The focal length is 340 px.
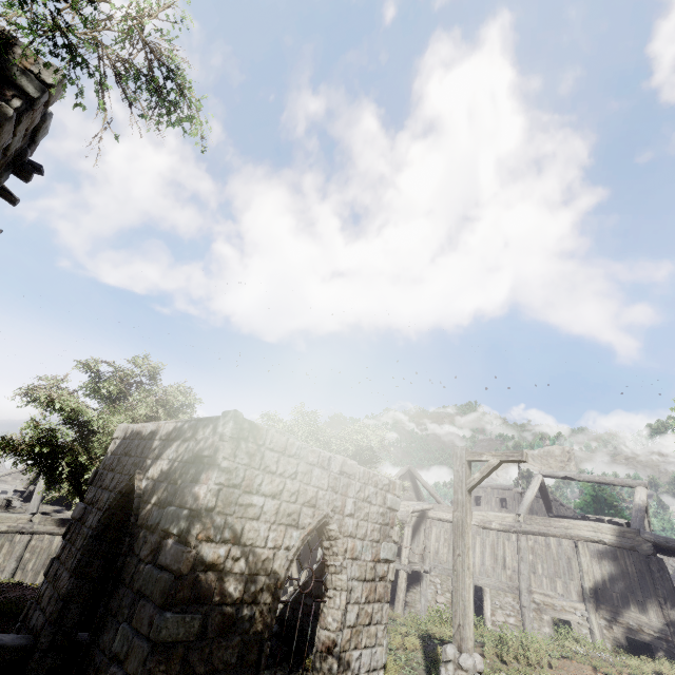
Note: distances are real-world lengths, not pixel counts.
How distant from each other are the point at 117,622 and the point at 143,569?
0.79 meters

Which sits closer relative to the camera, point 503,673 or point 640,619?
point 503,673

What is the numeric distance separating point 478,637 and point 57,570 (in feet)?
40.6

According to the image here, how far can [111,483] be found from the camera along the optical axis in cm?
833

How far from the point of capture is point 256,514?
20.4ft

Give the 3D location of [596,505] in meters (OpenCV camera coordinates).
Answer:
(22.00, 14.29, 28.67)

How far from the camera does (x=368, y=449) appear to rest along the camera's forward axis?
16234mm

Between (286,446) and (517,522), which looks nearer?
(286,446)

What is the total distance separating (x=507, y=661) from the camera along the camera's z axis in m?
9.20

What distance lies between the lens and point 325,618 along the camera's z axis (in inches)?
281

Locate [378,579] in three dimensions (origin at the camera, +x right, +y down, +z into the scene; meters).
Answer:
(1.01, 6.01, 8.38)

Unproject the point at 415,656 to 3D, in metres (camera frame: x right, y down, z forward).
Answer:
(2.19, 9.00, 9.52)

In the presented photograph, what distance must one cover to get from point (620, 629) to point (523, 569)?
347cm

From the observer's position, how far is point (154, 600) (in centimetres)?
503

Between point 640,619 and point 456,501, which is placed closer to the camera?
point 456,501

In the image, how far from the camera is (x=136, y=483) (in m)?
7.36

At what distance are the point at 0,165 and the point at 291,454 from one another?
7.12 m

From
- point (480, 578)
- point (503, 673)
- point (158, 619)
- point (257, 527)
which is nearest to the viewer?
point (158, 619)

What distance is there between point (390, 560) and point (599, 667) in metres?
6.56

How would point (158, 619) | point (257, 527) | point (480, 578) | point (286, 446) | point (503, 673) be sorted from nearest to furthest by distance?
point (158, 619) < point (257, 527) < point (286, 446) < point (503, 673) < point (480, 578)

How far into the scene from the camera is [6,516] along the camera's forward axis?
1703 centimetres

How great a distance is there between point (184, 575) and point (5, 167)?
7.36m

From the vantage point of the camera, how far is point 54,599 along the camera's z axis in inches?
286
